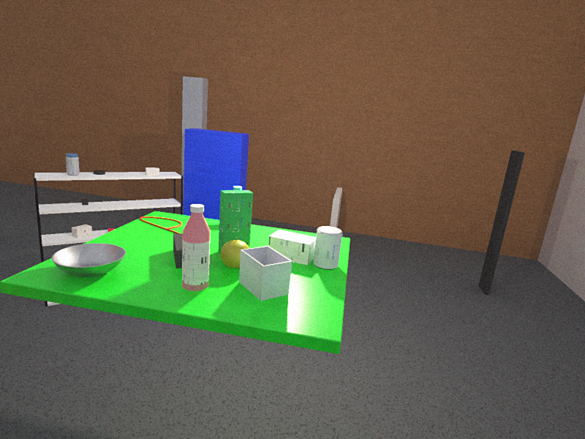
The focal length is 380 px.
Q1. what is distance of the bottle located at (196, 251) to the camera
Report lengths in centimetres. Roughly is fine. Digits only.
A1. 87

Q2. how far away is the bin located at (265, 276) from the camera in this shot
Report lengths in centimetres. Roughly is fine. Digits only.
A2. 87

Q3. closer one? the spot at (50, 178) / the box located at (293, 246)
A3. box located at (293, 246)

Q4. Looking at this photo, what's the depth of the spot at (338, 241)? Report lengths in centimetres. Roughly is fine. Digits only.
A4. 107

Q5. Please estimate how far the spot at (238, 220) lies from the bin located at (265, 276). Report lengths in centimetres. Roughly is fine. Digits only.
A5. 30

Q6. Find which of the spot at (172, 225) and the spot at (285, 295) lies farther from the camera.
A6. spot at (172, 225)

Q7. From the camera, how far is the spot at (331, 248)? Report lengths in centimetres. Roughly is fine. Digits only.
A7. 107

